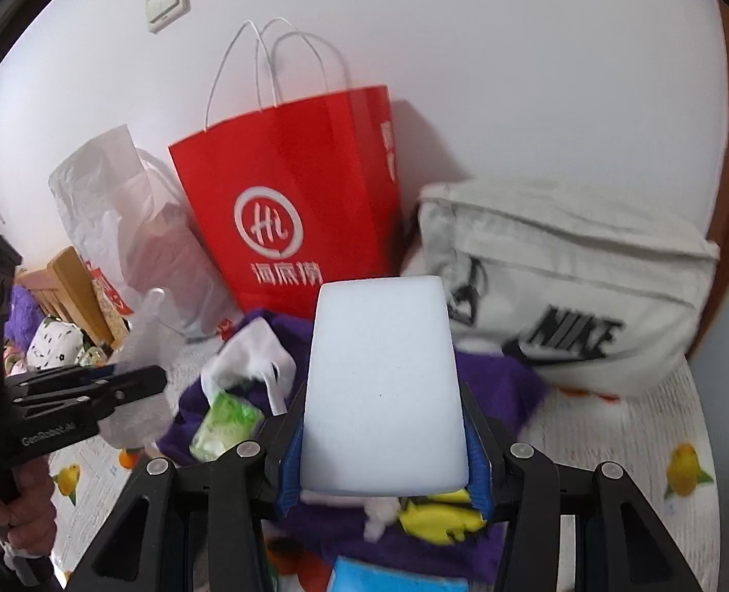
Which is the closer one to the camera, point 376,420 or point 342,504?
point 376,420

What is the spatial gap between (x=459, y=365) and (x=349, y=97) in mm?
265

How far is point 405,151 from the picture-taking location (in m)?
0.353

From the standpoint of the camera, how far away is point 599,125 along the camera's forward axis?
10.01 inches

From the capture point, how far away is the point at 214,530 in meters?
0.045

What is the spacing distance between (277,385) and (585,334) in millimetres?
302

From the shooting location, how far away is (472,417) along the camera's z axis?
87mm

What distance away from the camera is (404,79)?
11.69 inches

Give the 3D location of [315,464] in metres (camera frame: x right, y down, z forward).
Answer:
(-0.016, 0.051, 0.086)

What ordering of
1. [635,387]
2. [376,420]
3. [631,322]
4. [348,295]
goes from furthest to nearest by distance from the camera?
[635,387] → [631,322] → [348,295] → [376,420]

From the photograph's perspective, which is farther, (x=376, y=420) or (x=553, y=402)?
(x=553, y=402)

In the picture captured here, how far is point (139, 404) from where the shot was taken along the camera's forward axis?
16.8 cm

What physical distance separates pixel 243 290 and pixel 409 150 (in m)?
0.280

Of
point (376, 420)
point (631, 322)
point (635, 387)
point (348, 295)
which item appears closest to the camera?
point (376, 420)

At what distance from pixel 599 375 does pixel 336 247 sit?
296mm

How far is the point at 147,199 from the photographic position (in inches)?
13.01

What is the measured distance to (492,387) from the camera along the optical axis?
0.891ft

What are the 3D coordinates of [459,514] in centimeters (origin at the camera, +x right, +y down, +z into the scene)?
(6.3, 15.0, 17.3)

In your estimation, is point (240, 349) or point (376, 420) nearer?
point (376, 420)

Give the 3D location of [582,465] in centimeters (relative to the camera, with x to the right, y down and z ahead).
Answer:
(19.8, 15.5, 20.8)

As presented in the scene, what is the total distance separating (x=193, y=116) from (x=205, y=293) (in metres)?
0.273

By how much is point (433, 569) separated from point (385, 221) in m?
0.319

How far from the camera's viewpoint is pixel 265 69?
1.037 feet
